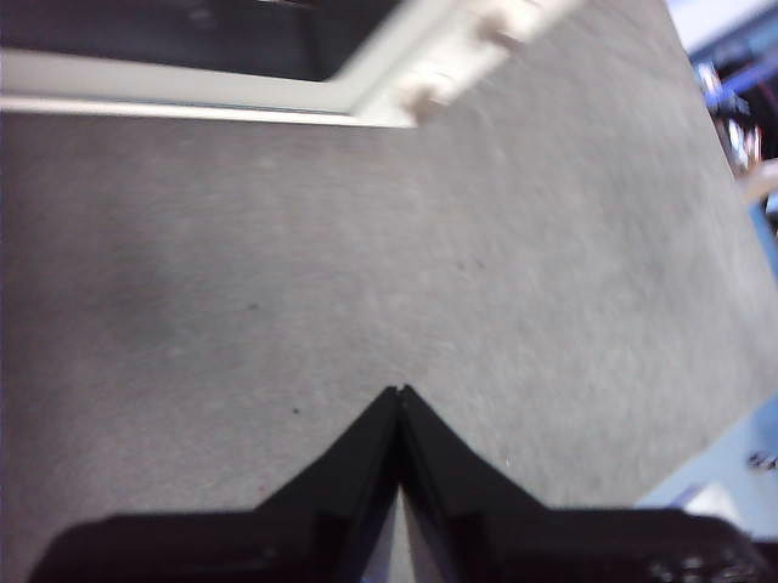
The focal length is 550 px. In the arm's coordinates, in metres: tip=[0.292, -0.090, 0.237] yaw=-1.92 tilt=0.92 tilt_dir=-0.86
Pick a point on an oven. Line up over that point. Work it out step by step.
Oven: pixel (365, 74)
Going straight down, the gripper lands at: (175, 489)
Offset right in the picture ≈ 0.060 m
Offset up in the picture ≈ 0.245 m
Picture right, in the arm's axes = (cos(yaw), sin(yaw)) = (cos(-1.92), sin(-1.92)) = (-0.342, -0.940)
Picture up, in the arm's axes = (-sin(yaw), cos(yaw)) = (0.940, -0.342)
Move = offset right * picture right + offset up * picture up = 0.060 * (-0.342, -0.940) + 0.245 * (0.940, -0.342) = (0.210, -0.140) m
Target = tip + move = (0.292, -0.090) + (0.210, -0.140) = (0.502, -0.230) m
Distance to move = sqrt(0.210^2 + (-0.140)^2) = 0.252 m
Already lined up (within 0.02 m)? 0.252 >= 0.02, so no
